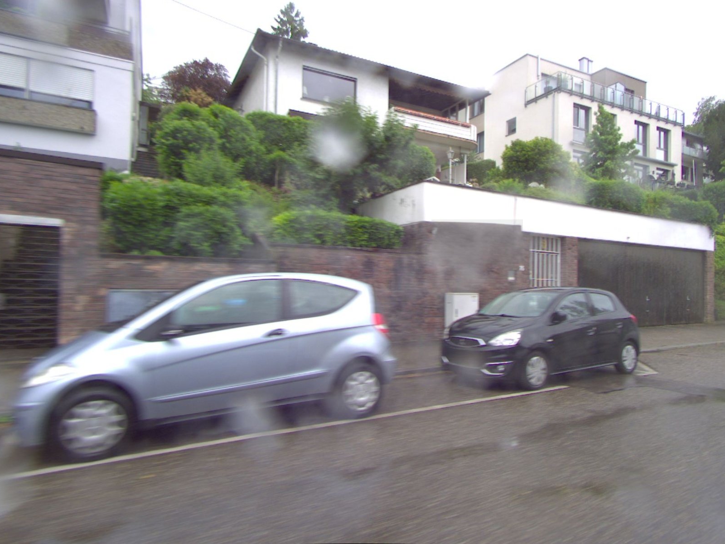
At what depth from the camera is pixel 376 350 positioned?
503 centimetres

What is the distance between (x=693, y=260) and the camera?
1729 cm

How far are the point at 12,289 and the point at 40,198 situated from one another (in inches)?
132

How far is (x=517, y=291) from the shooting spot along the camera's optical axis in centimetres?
1234

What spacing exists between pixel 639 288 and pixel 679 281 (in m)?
2.92

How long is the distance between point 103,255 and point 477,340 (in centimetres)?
623

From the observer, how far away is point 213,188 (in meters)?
9.67

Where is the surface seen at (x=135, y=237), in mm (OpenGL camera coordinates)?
(-4393, 636, -8620)

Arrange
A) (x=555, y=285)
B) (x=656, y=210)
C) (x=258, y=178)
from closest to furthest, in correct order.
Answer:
1. (x=555, y=285)
2. (x=258, y=178)
3. (x=656, y=210)

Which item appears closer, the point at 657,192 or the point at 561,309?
the point at 561,309

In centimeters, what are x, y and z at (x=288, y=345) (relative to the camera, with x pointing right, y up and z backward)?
(-75, -71, -454)

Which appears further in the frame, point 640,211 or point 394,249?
point 640,211

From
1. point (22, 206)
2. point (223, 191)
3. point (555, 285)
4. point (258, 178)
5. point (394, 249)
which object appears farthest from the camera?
point (258, 178)

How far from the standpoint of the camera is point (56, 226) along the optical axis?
7.21 meters

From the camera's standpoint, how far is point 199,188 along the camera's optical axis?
365 inches

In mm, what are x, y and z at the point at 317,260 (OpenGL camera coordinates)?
(-964, 232, -9481)

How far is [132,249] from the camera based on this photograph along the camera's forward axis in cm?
887

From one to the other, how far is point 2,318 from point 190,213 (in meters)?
3.96

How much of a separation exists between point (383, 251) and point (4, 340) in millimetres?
7445

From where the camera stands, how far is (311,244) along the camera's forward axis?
9.38 meters

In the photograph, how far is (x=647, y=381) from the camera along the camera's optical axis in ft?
22.1

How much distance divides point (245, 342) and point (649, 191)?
20.1 metres

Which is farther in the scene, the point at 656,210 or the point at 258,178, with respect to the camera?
the point at 656,210
